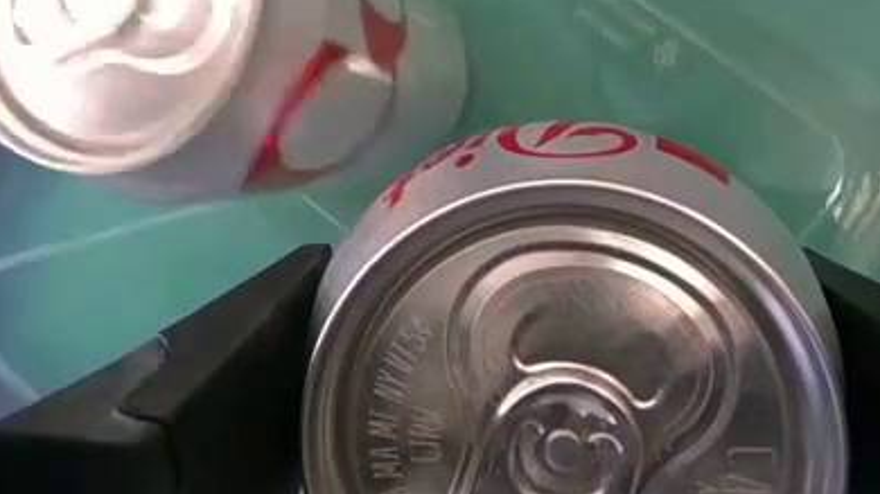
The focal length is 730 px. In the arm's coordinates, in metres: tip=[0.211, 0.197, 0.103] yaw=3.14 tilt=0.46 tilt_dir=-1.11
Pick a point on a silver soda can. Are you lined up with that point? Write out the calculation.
Silver soda can: at (574, 359)
Spot straight below the gripper: (556, 278)
Error right in the image ≈ 0.006 m
Error up in the image ≈ -0.006 m
Image right, in the arm's axes = (cos(yaw), sin(yaw)) = (cos(3.14), sin(3.14)) = (-1.000, 0.002)
Image up, in the arm's axes = (-sin(yaw), cos(yaw)) = (-0.002, -1.000)
Move = error right · image right + error up · image up = 0.006 · (-1.000, 0.002) + (-0.006) · (-0.002, -1.000) = (-0.006, 0.006) m
Goal = tip + move = (0.211, 0.197) + (-0.006, 0.006) = (0.205, 0.203) m
Length of the move = √((-0.006)² + 0.006²) = 0.008 m
Lined up (within 0.02 m)? 0.008 < 0.02, so yes
